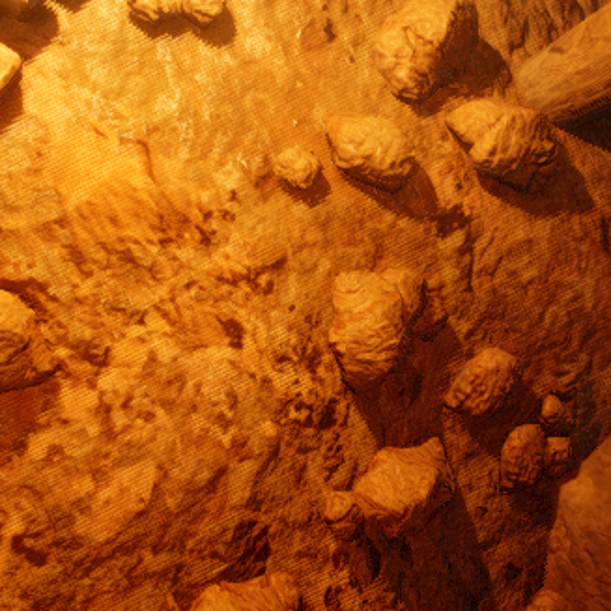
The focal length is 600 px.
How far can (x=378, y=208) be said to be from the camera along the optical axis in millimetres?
2088

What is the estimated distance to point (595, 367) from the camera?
7.58 ft

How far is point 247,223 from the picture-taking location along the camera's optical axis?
1.88 m

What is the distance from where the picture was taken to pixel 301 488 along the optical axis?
1.77 metres

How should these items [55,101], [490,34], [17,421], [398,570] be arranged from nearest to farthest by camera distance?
[17,421], [55,101], [398,570], [490,34]

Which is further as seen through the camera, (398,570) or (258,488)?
(398,570)

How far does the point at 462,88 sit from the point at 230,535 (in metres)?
1.80

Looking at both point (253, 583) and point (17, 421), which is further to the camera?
point (253, 583)

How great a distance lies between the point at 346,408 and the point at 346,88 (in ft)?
3.62

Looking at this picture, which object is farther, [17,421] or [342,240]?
[342,240]

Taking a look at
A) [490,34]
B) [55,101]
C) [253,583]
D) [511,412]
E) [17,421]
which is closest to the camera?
[17,421]

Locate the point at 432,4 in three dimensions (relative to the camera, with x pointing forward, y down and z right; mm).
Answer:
(2121, -1049, 450)

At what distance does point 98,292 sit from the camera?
63.6 inches

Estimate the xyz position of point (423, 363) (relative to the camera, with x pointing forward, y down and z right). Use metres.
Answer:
(2.10, 0.21, 0.42)

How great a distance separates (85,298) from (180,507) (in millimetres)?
608

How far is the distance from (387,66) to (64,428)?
1575mm

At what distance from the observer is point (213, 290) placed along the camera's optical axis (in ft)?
5.77

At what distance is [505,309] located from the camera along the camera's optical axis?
221cm

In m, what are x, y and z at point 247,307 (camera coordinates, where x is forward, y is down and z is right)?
(1.79, 0.01, -0.17)

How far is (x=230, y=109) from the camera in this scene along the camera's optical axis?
1969 millimetres

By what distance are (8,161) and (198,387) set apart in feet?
2.52

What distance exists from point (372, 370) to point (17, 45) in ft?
4.45

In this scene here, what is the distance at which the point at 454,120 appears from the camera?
2.13m
